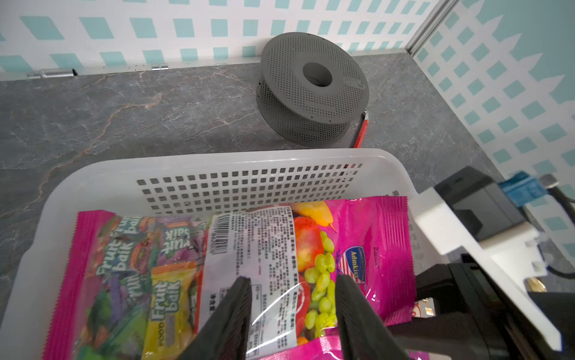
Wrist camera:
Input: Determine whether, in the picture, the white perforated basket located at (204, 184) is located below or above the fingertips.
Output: Above.
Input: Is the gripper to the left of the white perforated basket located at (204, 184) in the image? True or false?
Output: False.
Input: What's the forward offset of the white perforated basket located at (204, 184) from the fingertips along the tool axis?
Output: Around 124 millimeters.
